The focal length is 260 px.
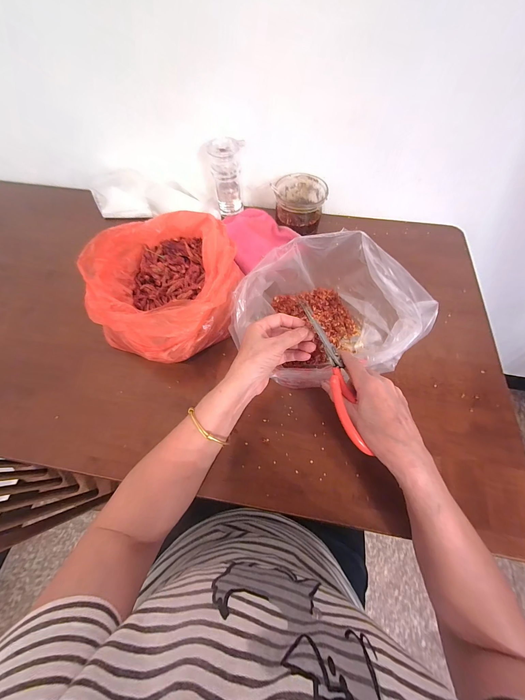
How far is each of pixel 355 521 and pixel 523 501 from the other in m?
0.215

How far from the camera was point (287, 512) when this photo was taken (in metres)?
0.324

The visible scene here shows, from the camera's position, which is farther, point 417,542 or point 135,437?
point 135,437

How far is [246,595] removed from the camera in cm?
21.8

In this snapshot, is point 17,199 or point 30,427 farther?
point 17,199

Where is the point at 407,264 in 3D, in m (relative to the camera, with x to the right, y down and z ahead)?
(0.294, -0.174, 0.520)

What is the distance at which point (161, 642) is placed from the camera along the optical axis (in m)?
0.177

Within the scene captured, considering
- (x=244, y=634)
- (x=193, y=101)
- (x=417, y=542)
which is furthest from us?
(x=193, y=101)

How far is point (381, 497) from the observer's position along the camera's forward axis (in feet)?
1.046

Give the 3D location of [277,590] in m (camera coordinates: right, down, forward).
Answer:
(0.014, 0.220, 0.234)

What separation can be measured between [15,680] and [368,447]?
0.296 meters

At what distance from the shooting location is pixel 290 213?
0.527 m

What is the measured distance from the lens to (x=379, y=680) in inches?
7.32

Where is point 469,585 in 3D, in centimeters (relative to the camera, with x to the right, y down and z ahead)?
(20.2, 22.9, 25.0)

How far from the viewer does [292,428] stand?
36.6cm

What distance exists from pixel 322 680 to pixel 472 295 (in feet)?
1.843

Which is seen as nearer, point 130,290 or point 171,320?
point 171,320

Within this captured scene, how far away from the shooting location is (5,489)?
0.510 metres

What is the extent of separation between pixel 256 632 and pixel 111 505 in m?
0.185

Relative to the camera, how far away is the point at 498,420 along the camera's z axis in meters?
0.370

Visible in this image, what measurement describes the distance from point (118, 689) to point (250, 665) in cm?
8.1

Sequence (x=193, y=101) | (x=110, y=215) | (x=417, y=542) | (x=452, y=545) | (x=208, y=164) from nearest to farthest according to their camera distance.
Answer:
(x=452, y=545) < (x=417, y=542) < (x=208, y=164) < (x=110, y=215) < (x=193, y=101)

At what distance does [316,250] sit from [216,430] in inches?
11.89
